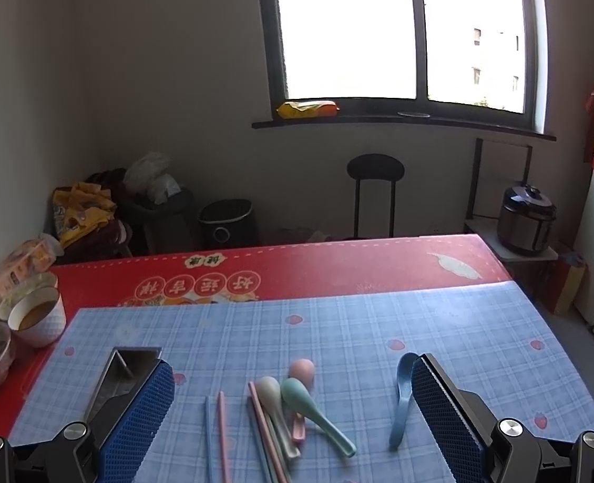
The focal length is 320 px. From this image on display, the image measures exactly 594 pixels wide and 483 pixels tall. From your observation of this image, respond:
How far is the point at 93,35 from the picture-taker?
1056 mm

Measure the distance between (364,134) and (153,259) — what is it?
1.01 metres

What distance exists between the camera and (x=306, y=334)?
1.725 ft

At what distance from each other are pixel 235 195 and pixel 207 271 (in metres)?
0.80

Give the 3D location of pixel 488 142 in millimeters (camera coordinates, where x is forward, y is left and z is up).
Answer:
(1347, -931, 507)

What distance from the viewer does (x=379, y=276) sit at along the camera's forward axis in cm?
65.5

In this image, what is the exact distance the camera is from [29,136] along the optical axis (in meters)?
0.84

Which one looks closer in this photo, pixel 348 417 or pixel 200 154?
pixel 348 417

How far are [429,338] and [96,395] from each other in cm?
53.7

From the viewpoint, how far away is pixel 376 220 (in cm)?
150.3

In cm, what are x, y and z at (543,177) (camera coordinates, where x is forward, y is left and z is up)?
(141.3, -137.3, 40.2)

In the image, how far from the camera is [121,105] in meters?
1.24

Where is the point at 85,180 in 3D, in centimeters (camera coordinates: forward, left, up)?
(121.5, 93.7, 30.1)

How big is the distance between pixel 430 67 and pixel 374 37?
0.31 metres

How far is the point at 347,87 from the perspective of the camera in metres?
1.39

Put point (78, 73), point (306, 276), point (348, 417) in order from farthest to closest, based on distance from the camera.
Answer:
point (78, 73) → point (306, 276) → point (348, 417)

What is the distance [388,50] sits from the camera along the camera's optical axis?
130.1 cm

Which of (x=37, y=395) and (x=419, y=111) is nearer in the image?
(x=37, y=395)

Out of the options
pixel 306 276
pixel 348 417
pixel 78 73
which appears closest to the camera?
pixel 348 417

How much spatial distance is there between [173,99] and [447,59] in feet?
4.26

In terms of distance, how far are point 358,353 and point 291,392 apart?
0.13m

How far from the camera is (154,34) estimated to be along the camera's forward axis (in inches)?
43.62

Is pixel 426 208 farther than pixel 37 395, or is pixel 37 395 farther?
pixel 426 208
